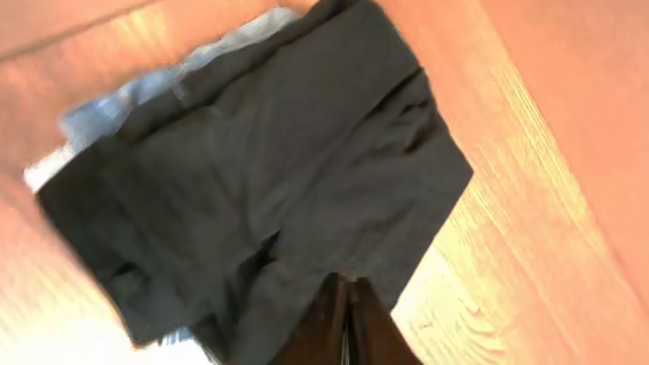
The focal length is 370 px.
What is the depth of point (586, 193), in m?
0.553
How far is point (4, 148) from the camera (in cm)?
28.2
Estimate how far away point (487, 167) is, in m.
0.487
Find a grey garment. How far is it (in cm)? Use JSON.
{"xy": [93, 120], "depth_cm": 27.5}
